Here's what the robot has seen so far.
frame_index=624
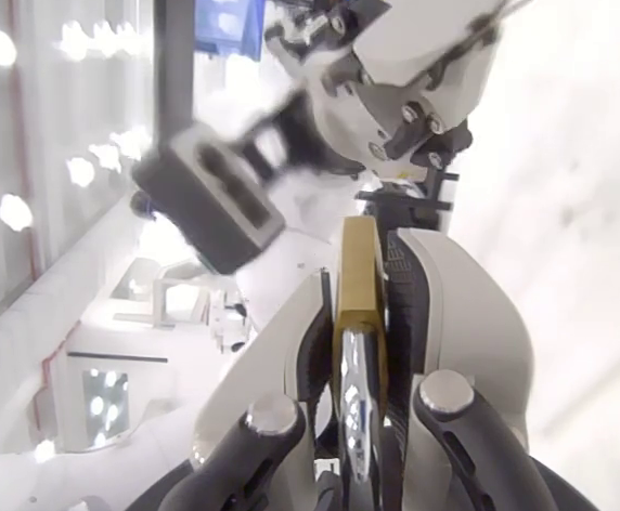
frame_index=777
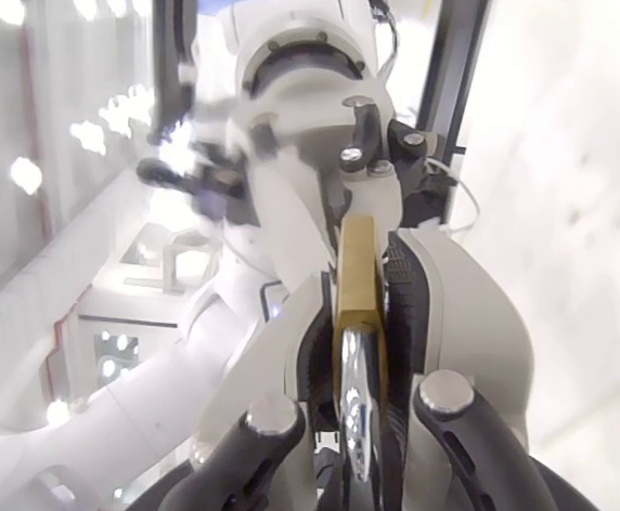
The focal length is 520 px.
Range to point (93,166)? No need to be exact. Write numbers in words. five hundred seventy-nine centimetres
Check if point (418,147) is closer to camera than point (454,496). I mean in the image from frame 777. no
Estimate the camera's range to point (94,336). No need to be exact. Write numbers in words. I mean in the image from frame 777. five hundred fifty-nine centimetres
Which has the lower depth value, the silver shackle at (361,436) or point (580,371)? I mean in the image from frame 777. the silver shackle at (361,436)
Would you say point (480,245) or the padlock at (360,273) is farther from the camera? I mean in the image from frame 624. point (480,245)
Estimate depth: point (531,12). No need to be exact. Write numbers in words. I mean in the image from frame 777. forty-one centimetres
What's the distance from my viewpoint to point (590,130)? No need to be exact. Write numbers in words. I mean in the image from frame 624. thirty-two centimetres
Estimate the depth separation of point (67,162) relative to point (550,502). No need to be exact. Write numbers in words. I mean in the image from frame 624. five hundred forty-four centimetres
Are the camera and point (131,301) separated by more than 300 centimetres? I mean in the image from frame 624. yes
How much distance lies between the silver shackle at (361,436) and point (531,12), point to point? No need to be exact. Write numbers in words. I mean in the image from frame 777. forty-two centimetres
